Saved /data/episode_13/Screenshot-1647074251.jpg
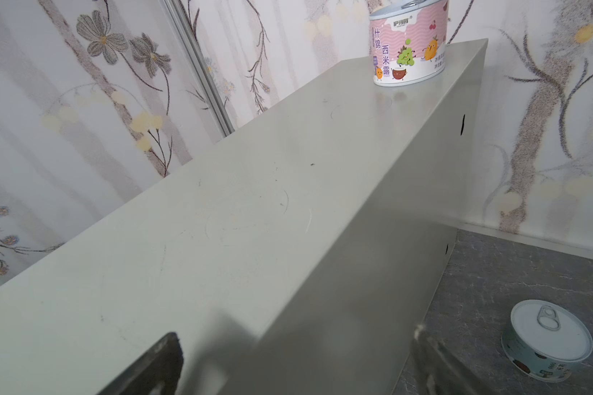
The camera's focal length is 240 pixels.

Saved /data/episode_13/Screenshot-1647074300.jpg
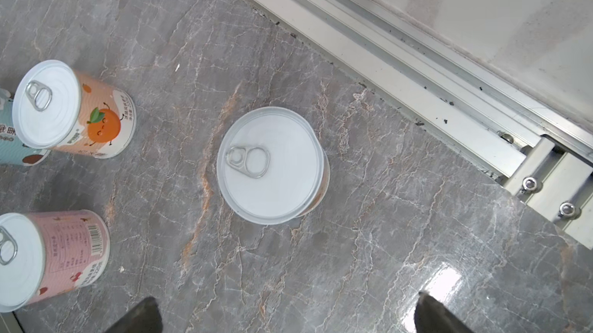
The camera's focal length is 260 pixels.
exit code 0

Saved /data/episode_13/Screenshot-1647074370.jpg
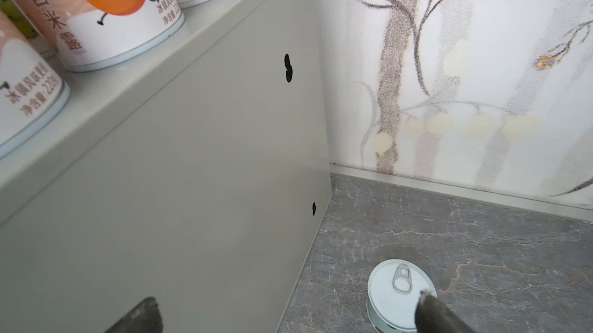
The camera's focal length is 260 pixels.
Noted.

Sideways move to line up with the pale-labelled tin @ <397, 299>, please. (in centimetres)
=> right: 12.9
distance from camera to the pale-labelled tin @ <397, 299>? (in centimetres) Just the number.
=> 30.0
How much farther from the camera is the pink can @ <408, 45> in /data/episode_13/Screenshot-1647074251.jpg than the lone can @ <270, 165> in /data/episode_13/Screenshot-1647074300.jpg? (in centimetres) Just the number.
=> 6.1
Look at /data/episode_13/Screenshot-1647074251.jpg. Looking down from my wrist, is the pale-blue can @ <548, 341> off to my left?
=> no
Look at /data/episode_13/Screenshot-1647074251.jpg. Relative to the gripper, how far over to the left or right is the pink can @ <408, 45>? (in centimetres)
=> right: 11.3
